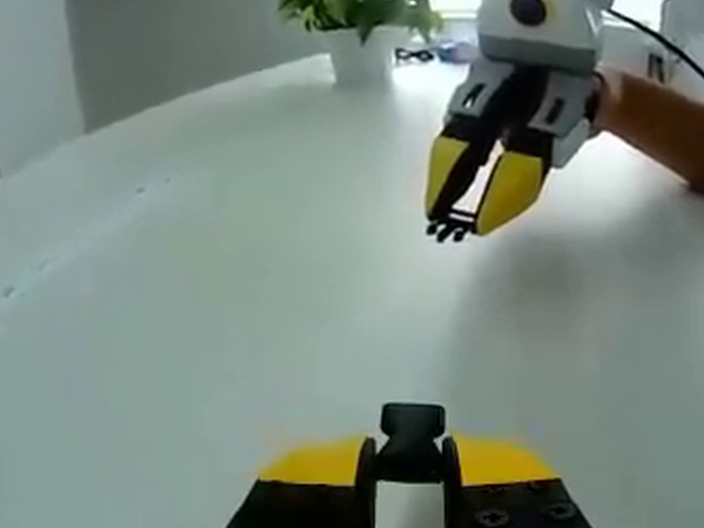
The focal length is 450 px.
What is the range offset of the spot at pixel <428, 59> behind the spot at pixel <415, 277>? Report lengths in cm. 97.3 cm
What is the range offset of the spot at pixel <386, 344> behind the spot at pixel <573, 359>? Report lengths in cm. 3.1 cm
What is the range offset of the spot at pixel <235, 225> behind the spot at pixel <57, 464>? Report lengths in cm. 19.9 cm
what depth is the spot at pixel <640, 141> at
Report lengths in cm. 30.4 cm
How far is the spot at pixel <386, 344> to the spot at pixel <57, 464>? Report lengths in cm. 18.1 cm
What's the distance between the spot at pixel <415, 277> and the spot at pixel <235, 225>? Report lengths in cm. 17.1 cm
